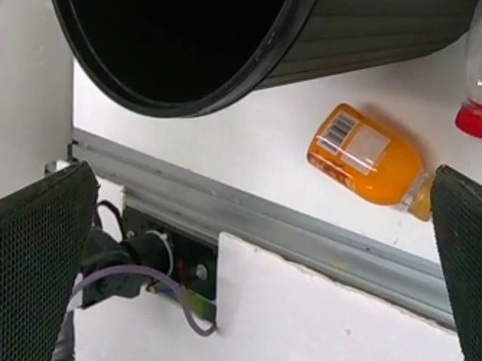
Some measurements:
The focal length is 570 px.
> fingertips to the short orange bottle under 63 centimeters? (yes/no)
Yes
